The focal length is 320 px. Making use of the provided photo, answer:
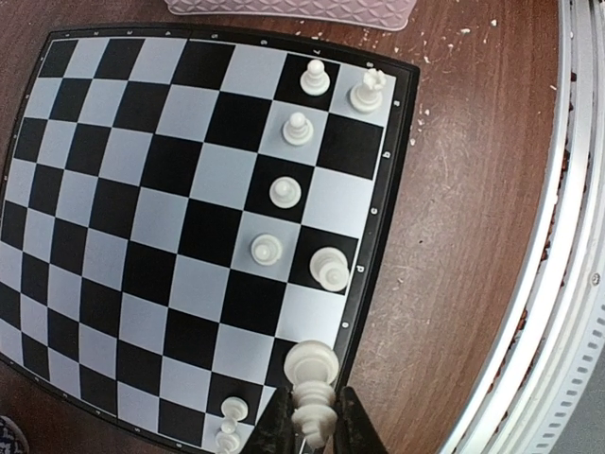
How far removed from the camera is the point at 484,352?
7.38 inches

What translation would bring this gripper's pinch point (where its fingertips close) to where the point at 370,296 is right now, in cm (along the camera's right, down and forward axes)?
(3.1, -2.1, 7.5)

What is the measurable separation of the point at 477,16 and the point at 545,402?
0.309 meters

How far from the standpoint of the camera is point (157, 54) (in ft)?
0.524

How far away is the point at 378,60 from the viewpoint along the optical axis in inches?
6.44

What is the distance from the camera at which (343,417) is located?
0.074m

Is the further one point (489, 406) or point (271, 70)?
point (489, 406)

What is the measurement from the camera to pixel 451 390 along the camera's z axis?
0.616 ft

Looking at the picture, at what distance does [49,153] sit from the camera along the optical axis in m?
0.160

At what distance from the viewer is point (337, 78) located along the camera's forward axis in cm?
16.3

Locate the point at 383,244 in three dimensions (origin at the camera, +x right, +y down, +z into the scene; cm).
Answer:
(3.8, 0.4, 16.7)

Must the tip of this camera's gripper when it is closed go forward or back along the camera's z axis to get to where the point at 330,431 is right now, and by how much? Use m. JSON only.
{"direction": "back", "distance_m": 0.018}

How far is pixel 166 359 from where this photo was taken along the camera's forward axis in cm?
16.6

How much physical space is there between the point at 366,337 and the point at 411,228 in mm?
71

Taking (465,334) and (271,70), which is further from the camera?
(465,334)

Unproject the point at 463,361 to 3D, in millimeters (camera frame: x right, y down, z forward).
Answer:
(103, 85, 187)

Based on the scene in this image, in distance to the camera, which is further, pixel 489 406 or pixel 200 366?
pixel 489 406

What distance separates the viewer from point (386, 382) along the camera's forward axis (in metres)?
0.186

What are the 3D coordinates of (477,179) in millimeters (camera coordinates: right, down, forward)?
(107, -37, 183)

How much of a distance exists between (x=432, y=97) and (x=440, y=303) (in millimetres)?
130

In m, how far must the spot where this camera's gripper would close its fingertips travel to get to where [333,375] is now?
0.013

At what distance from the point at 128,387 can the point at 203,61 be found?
0.208m

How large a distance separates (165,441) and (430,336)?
0.623 feet

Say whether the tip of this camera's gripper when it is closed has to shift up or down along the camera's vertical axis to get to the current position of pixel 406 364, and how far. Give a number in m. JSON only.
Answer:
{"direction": "down", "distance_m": 0.029}

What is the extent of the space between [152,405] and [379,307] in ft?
0.518
